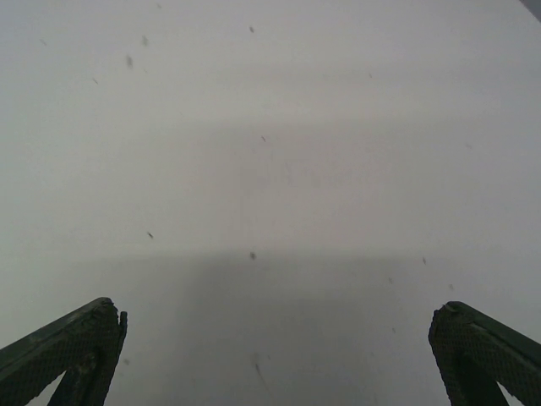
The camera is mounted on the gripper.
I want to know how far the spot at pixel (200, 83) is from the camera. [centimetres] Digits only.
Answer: 21.4
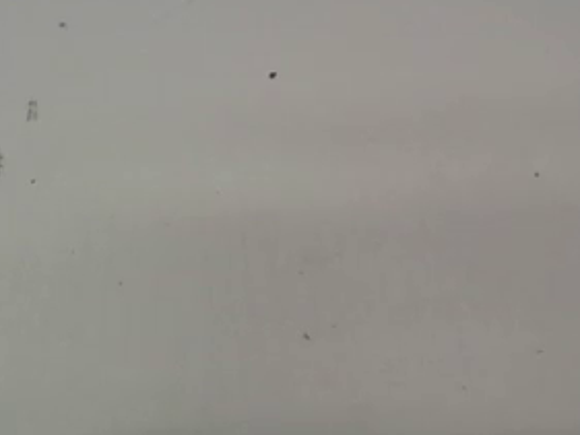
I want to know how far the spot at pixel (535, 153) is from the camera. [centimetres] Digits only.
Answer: 25.1
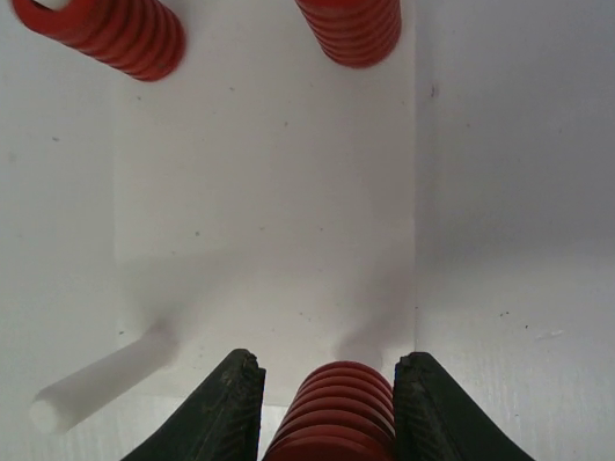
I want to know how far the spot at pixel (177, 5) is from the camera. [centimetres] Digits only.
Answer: 17.5
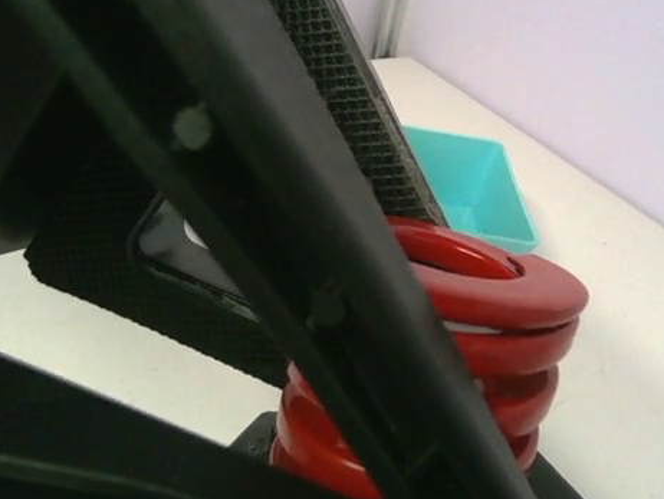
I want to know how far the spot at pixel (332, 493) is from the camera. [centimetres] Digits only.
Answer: 6.2
